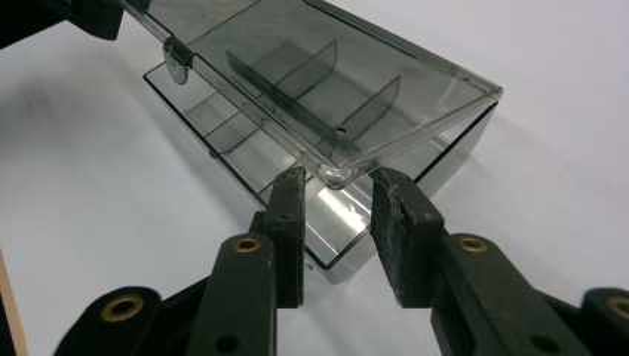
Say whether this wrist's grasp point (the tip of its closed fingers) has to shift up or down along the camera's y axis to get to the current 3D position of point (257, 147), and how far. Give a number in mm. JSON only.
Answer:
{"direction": "up", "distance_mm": 27}

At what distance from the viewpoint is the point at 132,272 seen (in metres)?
0.191

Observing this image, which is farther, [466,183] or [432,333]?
[466,183]

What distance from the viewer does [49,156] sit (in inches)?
9.91

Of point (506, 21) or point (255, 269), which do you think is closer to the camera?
point (255, 269)

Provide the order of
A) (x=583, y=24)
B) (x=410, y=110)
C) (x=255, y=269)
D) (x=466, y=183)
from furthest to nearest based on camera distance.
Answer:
1. (x=583, y=24)
2. (x=410, y=110)
3. (x=466, y=183)
4. (x=255, y=269)

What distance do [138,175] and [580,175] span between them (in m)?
0.280

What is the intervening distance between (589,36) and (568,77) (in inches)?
1.90

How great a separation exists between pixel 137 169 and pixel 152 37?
0.538 ft

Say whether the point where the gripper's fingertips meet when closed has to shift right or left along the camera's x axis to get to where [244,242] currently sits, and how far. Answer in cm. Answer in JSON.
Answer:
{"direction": "left", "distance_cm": 2.4}

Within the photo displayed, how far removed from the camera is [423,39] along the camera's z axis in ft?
0.849

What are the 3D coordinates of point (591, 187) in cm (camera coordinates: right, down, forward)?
(15.3, 0.6, 17.6)

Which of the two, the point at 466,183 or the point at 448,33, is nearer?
the point at 466,183

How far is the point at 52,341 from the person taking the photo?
176mm

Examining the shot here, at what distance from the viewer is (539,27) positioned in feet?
0.809

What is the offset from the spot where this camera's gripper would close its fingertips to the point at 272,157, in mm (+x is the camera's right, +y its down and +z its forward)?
(-37, -20, 104)

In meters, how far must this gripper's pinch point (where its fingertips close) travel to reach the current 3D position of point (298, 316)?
0.085

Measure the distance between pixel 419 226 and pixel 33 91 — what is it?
37.8 centimetres

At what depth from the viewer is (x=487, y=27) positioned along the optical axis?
255mm

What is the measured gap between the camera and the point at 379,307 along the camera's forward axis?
0.161 m

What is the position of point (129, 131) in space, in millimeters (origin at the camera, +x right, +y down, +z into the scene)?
(-146, -37, 254)

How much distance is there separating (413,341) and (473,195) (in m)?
0.088

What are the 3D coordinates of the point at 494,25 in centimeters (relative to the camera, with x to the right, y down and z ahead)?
(14.4, -12.1, 25.4)

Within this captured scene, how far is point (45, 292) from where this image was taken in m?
0.192

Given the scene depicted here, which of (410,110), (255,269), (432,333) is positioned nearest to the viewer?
(255,269)

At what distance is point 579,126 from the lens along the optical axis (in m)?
0.197

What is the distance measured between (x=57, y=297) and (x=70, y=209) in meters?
0.061
